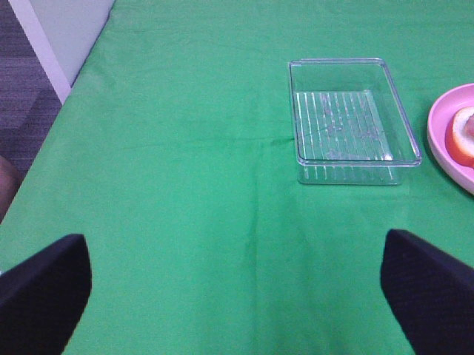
### Right or left: which way to slide the gripper toward the slice?
right

### how far away is the slice from the camera in this shot
In inches, please. A rough figure will do.
approx. 18in

